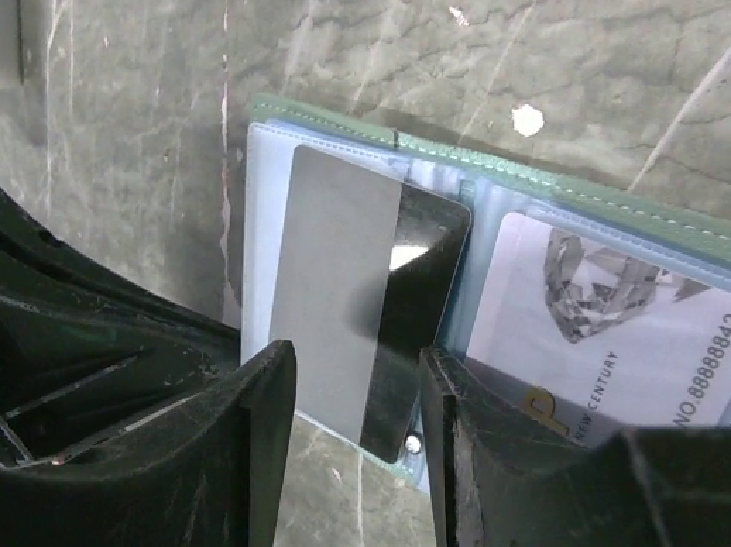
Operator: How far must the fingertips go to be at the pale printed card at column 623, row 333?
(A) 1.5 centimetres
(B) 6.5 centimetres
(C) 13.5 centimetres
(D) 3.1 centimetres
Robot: B
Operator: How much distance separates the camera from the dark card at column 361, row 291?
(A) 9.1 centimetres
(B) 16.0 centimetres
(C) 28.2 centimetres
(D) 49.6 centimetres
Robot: B
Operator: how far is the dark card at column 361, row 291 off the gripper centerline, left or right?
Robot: Left by 0.2 centimetres.
